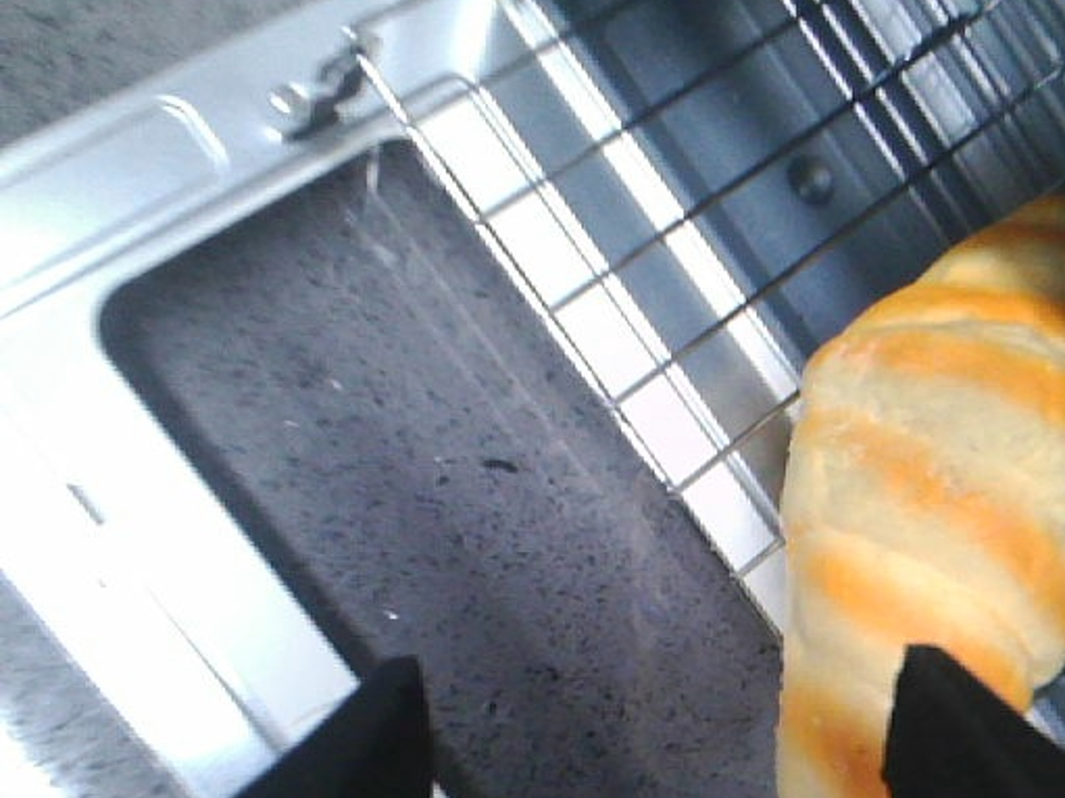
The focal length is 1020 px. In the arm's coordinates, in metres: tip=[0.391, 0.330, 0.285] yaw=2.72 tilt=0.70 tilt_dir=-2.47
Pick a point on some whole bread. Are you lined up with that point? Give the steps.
Whole bread: at (970, 492)
Going straight down, the gripper lands at: (453, 727)
Offset right in the image ≈ 0.077 m
Offset up in the image ≈ 0.040 m
Image right, in the arm's axes = (cos(yaw), sin(yaw)) = (cos(2.72), sin(2.72)) = (-0.912, 0.409)
Image up, in the arm's axes = (-sin(yaw), cos(yaw)) = (-0.409, -0.912)
Move = offset right × image right + offset up × image up = 0.077 × (-0.912, 0.409) + 0.040 × (-0.409, -0.912) = (-0.087, -0.005) m
Target = tip + move = (0.391, 0.330) + (-0.087, -0.005) = (0.304, 0.325) m
Length of the move = √((-0.087)² + (-0.005)²) = 0.087 m
Lined up (within 0.02 m)? 0.087 ≥ 0.02, so no
